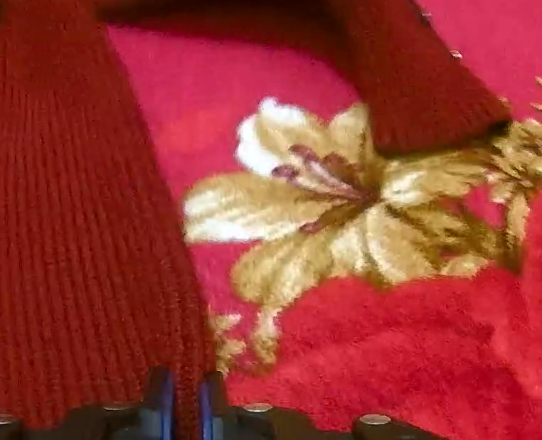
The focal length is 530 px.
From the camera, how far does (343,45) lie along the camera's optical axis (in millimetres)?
288

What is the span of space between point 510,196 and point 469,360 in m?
0.084

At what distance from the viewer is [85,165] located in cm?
22.0

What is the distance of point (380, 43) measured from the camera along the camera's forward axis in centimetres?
25.0

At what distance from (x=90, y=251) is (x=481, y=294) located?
0.497ft

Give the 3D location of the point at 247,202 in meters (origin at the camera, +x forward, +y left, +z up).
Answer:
(0.223, 0.010, 0.007)

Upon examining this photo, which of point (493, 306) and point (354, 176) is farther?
point (354, 176)

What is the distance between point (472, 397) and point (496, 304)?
4.0 centimetres

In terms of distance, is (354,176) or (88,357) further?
(354,176)

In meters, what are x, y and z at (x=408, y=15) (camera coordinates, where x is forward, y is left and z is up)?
(0.260, -0.075, 0.107)

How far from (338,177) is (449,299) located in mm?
72

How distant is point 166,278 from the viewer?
0.177 m

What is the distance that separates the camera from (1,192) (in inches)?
8.47

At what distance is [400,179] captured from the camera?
0.230 meters

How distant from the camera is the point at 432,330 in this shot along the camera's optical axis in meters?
0.188

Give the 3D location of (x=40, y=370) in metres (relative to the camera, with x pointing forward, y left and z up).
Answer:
(0.149, 0.071, -0.046)

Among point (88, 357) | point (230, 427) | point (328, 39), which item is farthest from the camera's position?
point (328, 39)

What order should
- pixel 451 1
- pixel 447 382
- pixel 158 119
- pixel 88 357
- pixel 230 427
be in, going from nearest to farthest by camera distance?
1. pixel 230 427
2. pixel 88 357
3. pixel 447 382
4. pixel 158 119
5. pixel 451 1

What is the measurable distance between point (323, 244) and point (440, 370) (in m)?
0.067

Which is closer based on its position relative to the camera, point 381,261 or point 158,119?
point 381,261

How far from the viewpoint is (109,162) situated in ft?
0.723

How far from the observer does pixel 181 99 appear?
0.266 meters

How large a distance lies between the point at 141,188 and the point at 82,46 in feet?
0.343
